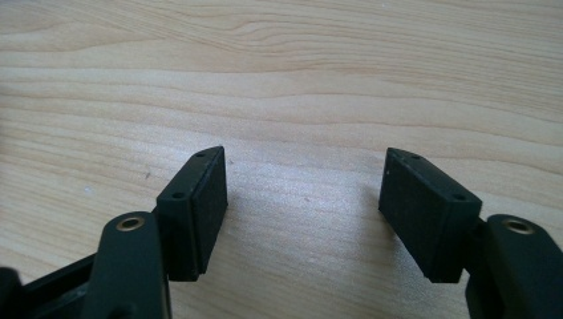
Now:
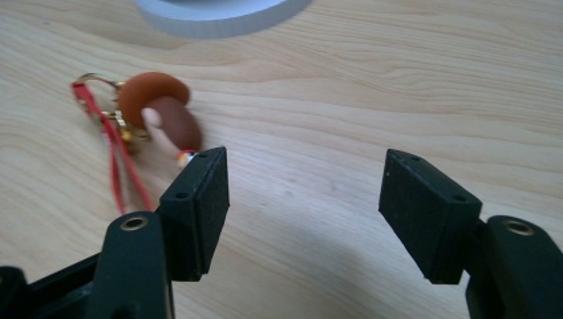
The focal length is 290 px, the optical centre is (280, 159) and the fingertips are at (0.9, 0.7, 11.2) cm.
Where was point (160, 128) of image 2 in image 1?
out of view
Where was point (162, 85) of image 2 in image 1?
out of view
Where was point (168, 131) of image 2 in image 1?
out of view
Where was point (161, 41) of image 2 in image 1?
out of view
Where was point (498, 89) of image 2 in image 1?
[359, 39]
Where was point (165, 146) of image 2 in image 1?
out of view
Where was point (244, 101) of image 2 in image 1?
[50, 76]
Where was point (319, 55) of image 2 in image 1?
[157, 13]
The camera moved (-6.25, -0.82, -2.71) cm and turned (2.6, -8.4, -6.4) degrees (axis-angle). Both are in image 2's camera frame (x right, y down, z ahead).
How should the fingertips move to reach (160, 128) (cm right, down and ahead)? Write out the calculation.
Same point in image 1: out of view, so can't triangulate
Estimated depth ≈ 14.3 cm
Right of the camera = (x - centre x) * depth / focal length = (160 - 280) * 14.3 / 290 = -5.9 cm
Down from the camera = (y - centre y) * depth / focal length = (128 - 159) * 14.3 / 290 = -1.5 cm
Offset = (right, down, depth) - fingertips = (-5.9, -1.5, 14.3) - (0.9, 0.7, 11.2) = (-6.8, -2.2, 3.1) cm
Would closing now pinch that exact spot? no
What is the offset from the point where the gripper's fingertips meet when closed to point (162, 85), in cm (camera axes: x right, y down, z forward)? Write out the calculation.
Same point in image 1: out of view, so can't triangulate
Estimated depth ≈ 14.8 cm
Right of the camera = (x - centre x) * depth / focal length = (162 - 280) * 14.8 / 290 = -6.0 cm
Down from the camera = (y - centre y) * depth / focal length = (85 - 159) * 14.8 / 290 = -3.8 cm
Offset = (right, down, depth) - fingertips = (-6.0, -3.8, 14.8) - (0.9, 0.7, 11.2) = (-6.9, -4.5, 3.6) cm
Would closing now pinch that exact spot? no
